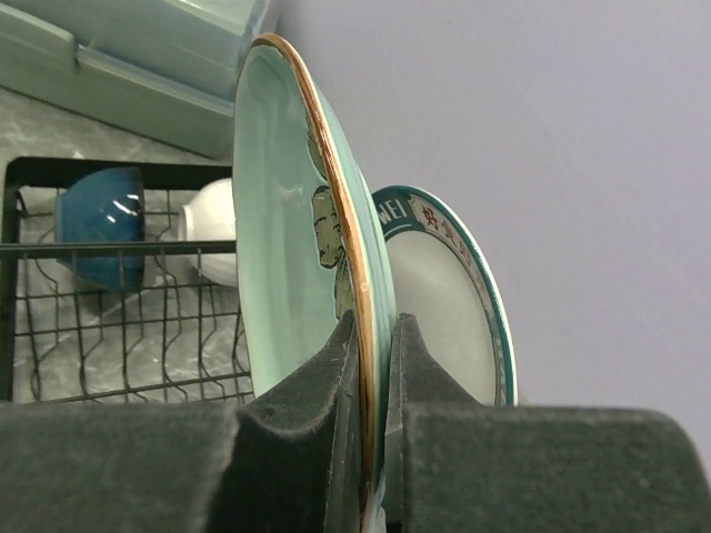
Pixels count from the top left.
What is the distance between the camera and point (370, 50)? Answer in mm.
576 millimetres
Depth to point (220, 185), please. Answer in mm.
511 millimetres
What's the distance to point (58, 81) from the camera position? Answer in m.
0.553 metres
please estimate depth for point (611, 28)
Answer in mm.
393 millimetres
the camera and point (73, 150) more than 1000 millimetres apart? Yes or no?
no
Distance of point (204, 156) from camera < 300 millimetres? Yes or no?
no
